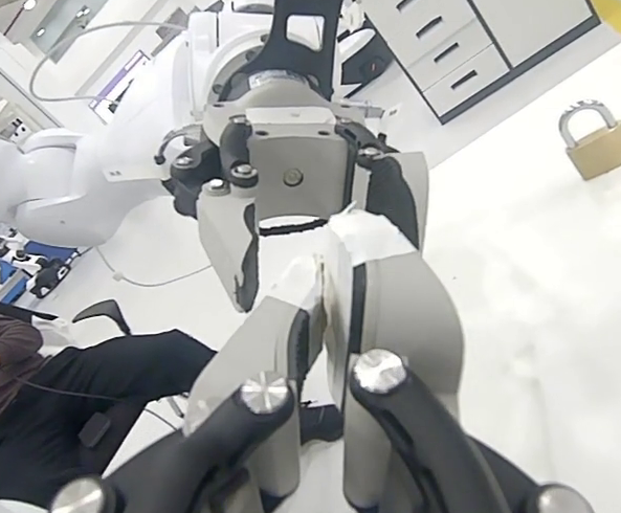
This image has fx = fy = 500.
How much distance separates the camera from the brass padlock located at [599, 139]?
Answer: 0.4 metres
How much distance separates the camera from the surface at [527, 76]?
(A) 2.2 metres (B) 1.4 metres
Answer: A
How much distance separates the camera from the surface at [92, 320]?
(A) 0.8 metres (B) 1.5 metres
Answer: B
